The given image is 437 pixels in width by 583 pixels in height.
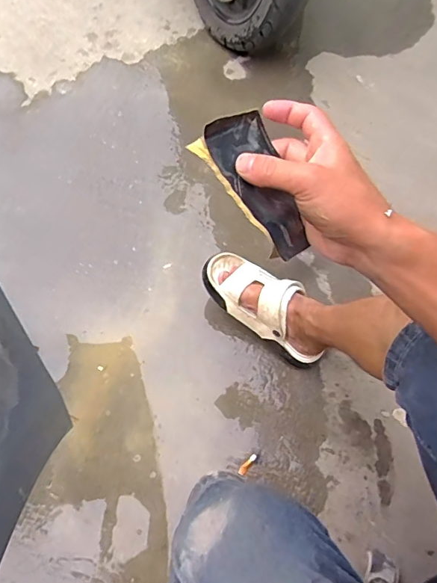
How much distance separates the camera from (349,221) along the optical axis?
307mm

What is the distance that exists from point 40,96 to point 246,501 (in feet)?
3.440

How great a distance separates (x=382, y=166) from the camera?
985 mm

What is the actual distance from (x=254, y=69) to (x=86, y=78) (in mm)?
412

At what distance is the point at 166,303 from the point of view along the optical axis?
867mm

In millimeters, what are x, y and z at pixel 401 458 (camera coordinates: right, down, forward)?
(301, 275, 755)

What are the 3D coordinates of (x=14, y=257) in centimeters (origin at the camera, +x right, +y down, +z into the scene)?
(-39.8, -6.6, 88.6)

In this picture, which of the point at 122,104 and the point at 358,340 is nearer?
the point at 358,340

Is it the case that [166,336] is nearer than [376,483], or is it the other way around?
[376,483]

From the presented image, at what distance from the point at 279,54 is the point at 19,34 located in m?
0.669

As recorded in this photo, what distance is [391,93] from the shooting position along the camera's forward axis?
109.5cm

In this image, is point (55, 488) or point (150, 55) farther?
point (150, 55)

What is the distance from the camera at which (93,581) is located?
68.2cm

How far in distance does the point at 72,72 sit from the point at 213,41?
1.180ft

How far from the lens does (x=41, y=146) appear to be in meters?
1.012

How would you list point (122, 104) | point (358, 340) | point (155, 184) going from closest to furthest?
point (358, 340) < point (155, 184) < point (122, 104)

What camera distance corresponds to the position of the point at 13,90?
1076mm

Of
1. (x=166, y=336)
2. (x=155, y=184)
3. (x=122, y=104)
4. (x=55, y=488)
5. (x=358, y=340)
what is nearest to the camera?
(x=358, y=340)

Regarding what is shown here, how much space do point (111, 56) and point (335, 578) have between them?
3.884 feet

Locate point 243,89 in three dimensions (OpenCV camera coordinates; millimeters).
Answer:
(63, -500, 1119)

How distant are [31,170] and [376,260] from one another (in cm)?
87.8

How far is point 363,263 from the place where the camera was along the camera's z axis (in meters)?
0.332

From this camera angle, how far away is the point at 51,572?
686 mm
